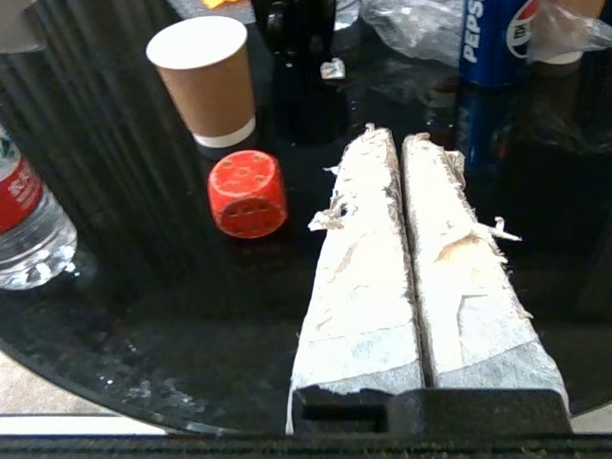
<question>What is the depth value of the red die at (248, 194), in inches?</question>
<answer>14 in</answer>
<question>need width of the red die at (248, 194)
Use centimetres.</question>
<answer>5 cm</answer>
